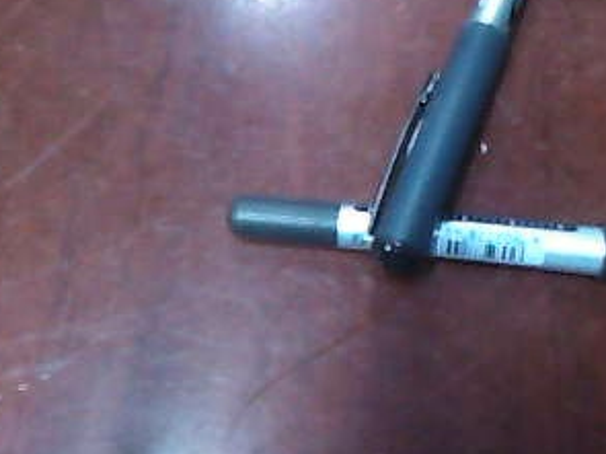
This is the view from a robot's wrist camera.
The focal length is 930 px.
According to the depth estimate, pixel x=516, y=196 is 20 cm from the camera.
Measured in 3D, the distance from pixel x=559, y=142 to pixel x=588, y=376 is 5 cm.
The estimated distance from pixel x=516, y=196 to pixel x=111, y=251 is 9 cm.
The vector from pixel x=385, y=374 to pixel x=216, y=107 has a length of 7 cm.
